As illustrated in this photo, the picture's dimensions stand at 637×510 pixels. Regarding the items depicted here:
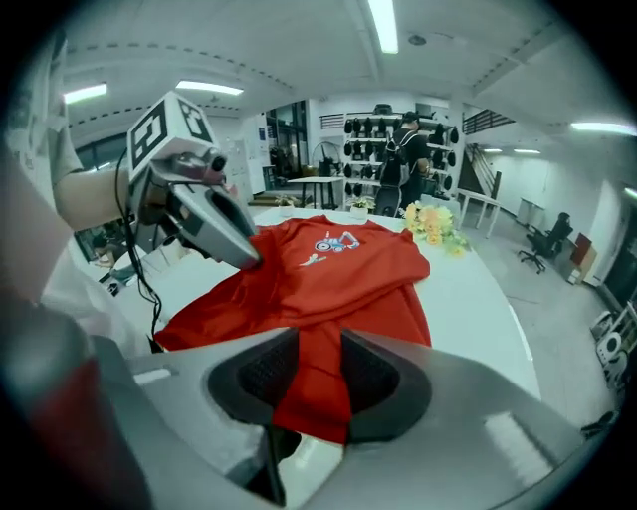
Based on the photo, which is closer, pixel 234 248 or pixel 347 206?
pixel 234 248

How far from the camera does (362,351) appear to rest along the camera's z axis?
0.074 m

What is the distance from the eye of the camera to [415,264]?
0.255 metres

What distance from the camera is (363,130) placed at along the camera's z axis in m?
2.175

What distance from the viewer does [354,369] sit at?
3.17 inches

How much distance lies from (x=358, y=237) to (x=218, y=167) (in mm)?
313

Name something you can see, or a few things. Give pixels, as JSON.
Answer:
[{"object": "table", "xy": [468, 290]}]

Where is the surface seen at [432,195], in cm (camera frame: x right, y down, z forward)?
(160.7, -83.8, 172.3)

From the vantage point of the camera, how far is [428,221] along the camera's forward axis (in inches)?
15.03

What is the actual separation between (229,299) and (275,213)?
1.554 ft

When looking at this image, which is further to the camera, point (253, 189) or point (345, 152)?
point (253, 189)

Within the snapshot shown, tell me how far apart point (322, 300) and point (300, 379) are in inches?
3.94

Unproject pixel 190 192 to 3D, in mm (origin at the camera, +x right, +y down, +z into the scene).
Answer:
(-111, -55, 102)

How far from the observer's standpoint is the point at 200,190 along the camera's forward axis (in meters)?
0.117

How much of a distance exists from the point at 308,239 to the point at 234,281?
205 mm

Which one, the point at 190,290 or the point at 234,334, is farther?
the point at 190,290

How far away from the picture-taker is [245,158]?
359.5 centimetres

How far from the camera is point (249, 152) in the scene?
12.667 ft
